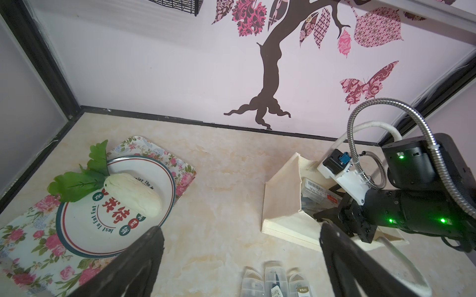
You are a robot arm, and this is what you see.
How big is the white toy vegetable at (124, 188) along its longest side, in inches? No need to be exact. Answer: I'd say 5 inches.
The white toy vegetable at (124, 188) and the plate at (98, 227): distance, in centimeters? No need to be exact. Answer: It comes to 8 centimeters.
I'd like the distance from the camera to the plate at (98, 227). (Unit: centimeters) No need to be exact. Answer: It's 31 centimeters away.
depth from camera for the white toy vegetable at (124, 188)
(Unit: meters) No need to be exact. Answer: Somewhere near 0.32 meters.
